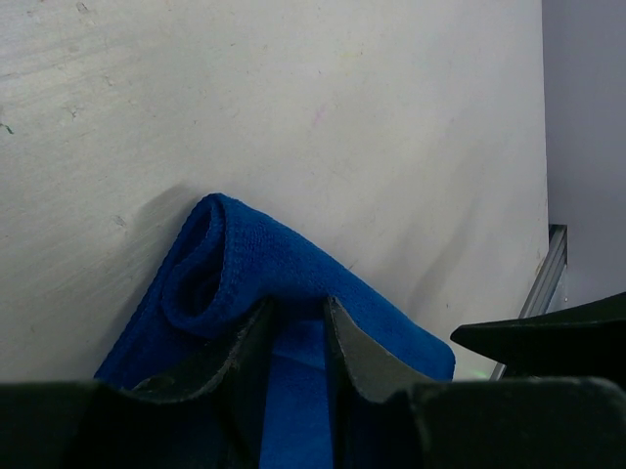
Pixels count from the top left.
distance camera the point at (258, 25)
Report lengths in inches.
5.9 in

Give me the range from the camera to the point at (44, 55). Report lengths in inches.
4.0 in

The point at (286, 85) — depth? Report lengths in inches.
6.5 in

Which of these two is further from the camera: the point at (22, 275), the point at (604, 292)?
the point at (604, 292)

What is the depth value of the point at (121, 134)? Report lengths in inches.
4.7 in

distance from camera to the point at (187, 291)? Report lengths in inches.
5.1 in

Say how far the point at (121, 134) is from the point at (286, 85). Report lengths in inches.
2.9 in

